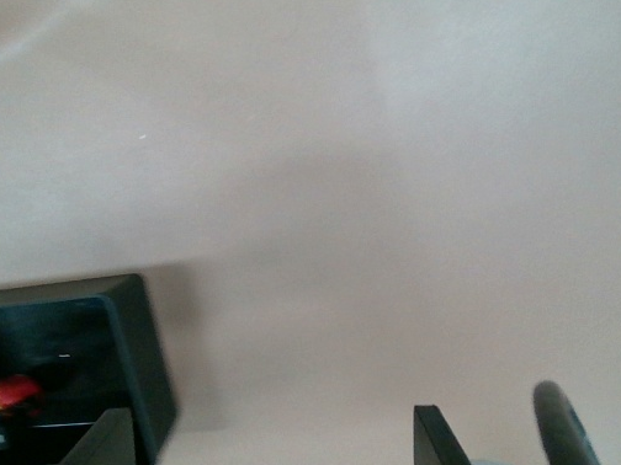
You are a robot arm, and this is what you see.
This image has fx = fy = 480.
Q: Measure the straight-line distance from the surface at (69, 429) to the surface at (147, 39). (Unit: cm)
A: Close to 53.1 cm.
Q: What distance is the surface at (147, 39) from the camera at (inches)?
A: Looks like 21.8 in.
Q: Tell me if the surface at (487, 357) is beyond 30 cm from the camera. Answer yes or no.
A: Yes.
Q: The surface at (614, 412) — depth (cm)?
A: 58.3 cm, roughly.
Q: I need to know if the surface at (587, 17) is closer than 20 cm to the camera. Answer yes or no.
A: No.
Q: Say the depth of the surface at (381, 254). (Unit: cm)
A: The depth is 57.7 cm.
